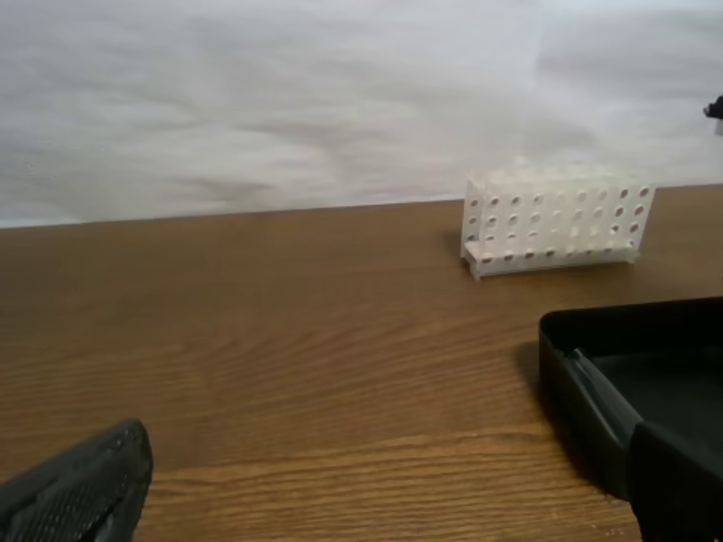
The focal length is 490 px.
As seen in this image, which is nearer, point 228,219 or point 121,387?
point 121,387

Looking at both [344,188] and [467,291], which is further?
[344,188]

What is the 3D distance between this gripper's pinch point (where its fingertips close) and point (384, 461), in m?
0.22

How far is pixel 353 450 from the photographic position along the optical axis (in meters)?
0.30

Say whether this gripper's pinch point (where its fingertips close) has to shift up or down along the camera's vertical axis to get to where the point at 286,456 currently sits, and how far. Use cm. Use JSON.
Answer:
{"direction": "down", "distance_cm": 7.9}

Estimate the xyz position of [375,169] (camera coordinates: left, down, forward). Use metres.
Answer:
(-0.019, -0.128, 0.617)

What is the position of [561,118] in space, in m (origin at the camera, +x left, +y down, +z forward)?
(-0.253, -0.193, 0.605)

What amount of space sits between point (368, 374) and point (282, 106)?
1.145ft

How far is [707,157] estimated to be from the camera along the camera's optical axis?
65.4 centimetres

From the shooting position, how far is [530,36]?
0.55 metres

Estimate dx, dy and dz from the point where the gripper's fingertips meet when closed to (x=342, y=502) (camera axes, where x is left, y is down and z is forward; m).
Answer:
(0.015, 0.094, 0.178)

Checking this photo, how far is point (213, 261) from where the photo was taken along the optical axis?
20.56 inches

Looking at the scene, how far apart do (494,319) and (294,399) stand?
0.605ft

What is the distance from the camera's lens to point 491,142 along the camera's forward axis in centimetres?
61.3

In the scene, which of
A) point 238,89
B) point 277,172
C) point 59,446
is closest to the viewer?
point 59,446

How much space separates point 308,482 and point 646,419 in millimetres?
225

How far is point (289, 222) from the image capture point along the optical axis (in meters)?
0.60

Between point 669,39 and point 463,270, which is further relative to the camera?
point 669,39

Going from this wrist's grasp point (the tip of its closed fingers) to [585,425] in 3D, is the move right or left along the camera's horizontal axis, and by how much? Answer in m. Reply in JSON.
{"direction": "right", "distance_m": 0.131}

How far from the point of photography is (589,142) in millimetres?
626

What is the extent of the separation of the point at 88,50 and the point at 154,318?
0.30 meters

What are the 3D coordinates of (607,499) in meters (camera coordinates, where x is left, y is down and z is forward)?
(-0.139, 0.129, 0.267)

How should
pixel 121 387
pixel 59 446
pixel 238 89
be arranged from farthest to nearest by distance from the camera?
pixel 238 89
pixel 121 387
pixel 59 446

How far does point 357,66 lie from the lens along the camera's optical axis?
1.813ft

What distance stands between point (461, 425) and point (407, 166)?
1.254ft

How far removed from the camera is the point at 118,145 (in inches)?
22.53

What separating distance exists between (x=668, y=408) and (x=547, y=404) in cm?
8.1
